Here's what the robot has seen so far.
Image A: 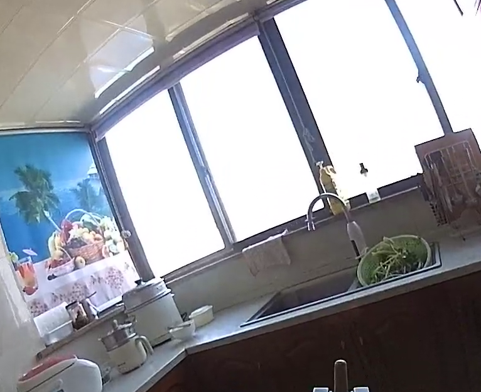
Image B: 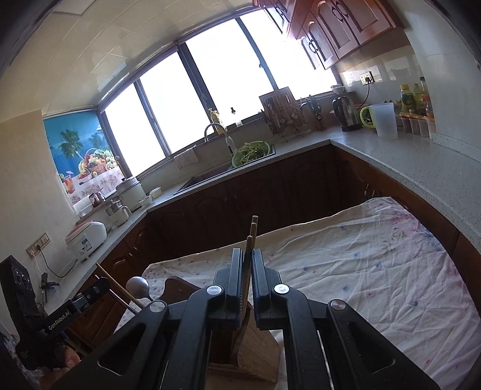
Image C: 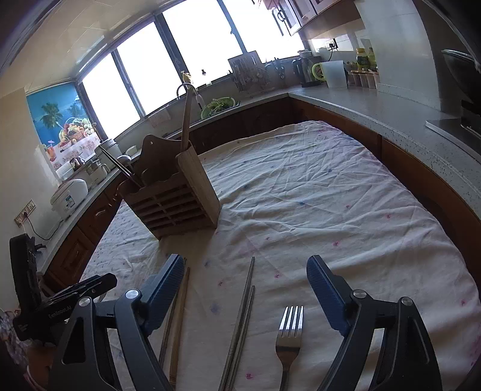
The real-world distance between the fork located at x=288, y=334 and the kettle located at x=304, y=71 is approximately 139 cm.
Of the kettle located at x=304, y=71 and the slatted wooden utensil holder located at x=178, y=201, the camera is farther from the kettle.
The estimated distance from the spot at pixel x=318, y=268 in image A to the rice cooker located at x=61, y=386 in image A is 126 cm.
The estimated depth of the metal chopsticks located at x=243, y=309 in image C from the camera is 19 cm.
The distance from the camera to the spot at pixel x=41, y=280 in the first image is 184 cm.
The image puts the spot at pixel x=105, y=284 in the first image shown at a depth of 220 cm.
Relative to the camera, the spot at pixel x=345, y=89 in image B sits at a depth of 131 cm.
